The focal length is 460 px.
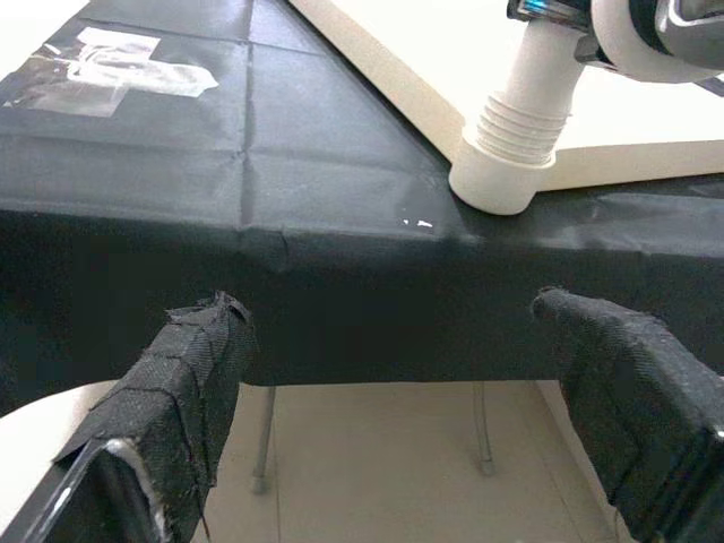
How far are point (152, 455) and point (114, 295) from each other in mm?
166

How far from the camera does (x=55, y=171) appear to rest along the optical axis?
0.203 metres

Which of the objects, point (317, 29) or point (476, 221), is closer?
point (476, 221)

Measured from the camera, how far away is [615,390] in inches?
2.99

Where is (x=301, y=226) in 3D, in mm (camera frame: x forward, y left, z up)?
(210, 29, 21)

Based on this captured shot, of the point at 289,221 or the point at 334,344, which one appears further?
the point at 334,344

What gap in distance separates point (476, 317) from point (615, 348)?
0.181 m

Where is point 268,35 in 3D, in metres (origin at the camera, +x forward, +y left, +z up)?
(0.388, 0.081, 0.201)

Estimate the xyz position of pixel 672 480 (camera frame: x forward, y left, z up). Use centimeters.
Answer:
(6.3, -4.2, -2.8)

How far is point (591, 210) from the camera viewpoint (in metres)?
0.273

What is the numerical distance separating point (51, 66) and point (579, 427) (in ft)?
1.059

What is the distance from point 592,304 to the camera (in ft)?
0.294

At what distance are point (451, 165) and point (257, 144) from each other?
0.114m

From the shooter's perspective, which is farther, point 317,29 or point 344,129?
point 317,29

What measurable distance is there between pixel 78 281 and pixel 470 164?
0.640ft

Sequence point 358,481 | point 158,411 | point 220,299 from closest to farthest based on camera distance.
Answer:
point 158,411, point 220,299, point 358,481

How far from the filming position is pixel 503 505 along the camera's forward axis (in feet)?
2.792

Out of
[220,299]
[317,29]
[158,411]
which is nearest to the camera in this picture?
[158,411]

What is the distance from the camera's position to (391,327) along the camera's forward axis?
248 millimetres

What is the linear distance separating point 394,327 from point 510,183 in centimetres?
9.7

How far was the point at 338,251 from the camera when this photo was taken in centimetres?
21.5

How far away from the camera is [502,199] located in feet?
0.798

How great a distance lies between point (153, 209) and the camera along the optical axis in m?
0.199
